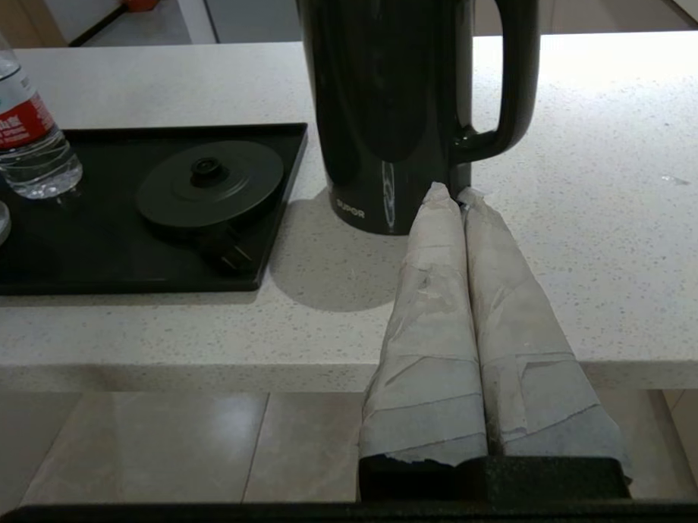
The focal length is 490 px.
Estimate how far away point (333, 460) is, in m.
1.157
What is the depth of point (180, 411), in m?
1.247
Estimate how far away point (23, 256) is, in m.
0.426
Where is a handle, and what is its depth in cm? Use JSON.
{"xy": [517, 92], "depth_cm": 32.0}
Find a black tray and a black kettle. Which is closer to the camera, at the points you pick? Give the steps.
Black tray: pixel (82, 248), depth ≈ 42.9 cm
Black kettle: pixel (385, 25), depth ≈ 31.0 cm
Comparison: 31.0 < 42.9
Answer: black kettle
